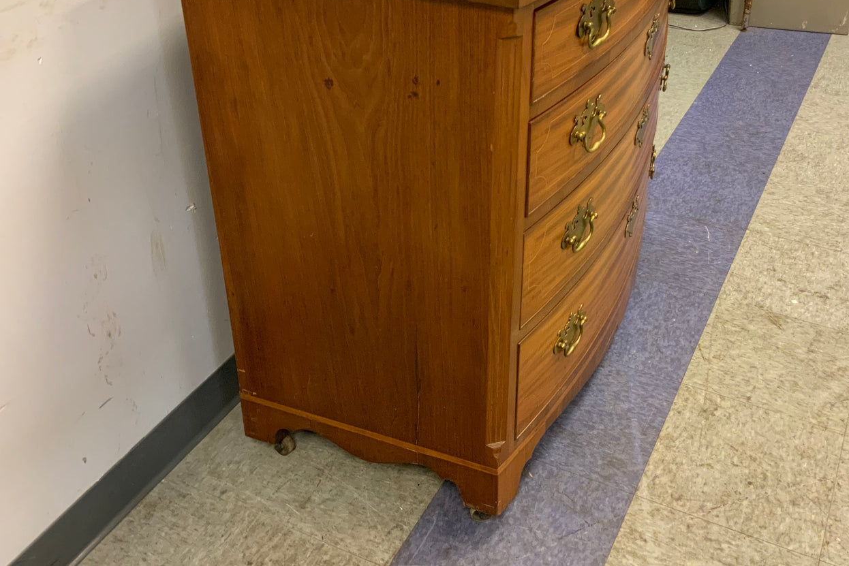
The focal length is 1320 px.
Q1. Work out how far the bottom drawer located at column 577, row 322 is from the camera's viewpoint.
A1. ~2.36 m.

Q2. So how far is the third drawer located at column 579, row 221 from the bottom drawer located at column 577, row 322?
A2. ~0.21 m.

